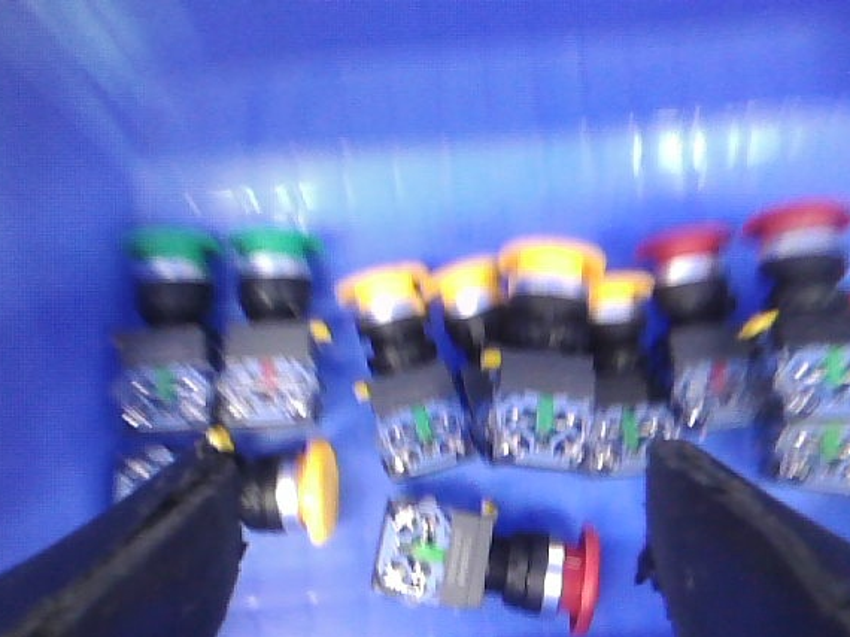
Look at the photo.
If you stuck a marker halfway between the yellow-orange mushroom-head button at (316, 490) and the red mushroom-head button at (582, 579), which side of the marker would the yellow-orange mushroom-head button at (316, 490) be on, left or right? left
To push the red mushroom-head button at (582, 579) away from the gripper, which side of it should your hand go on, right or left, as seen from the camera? left
